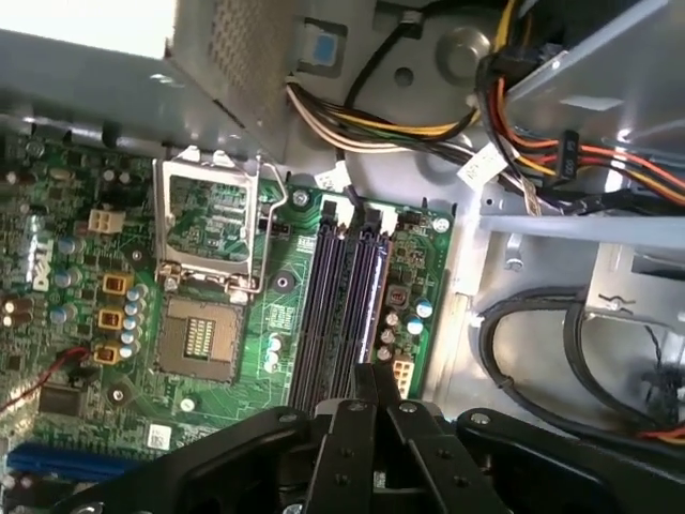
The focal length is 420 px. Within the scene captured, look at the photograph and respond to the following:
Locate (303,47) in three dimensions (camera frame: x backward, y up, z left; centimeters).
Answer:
(-21.2, 10.8, 2.0)

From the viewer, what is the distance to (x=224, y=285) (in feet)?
0.696

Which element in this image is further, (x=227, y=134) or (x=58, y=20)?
(x=227, y=134)

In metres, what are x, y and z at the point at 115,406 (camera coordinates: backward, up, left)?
(-0.223, -0.077, 0.121)

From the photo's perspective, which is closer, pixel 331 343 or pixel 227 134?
pixel 227 134

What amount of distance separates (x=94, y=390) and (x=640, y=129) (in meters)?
0.288

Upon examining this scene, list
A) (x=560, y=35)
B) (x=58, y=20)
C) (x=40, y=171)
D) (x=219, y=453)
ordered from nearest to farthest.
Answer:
1. (x=58, y=20)
2. (x=219, y=453)
3. (x=560, y=35)
4. (x=40, y=171)

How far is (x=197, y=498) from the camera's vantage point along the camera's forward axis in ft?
0.277

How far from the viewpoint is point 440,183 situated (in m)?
0.223

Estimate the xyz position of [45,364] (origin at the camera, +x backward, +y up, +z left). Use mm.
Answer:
(-219, -54, 156)

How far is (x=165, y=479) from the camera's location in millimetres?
82

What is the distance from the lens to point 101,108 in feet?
0.447

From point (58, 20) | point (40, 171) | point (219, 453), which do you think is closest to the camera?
point (58, 20)

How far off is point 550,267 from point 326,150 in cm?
13.7

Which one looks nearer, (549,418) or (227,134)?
(227,134)

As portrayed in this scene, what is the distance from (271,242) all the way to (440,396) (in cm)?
12.9

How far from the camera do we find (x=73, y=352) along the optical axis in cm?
21.7

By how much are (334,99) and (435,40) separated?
6.0cm

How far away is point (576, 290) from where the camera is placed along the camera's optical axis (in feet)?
0.727

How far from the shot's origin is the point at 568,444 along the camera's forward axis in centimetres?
9.5

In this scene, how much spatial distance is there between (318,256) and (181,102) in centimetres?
11.8

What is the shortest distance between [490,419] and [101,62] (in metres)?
0.119

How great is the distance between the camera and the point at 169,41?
0.222 ft
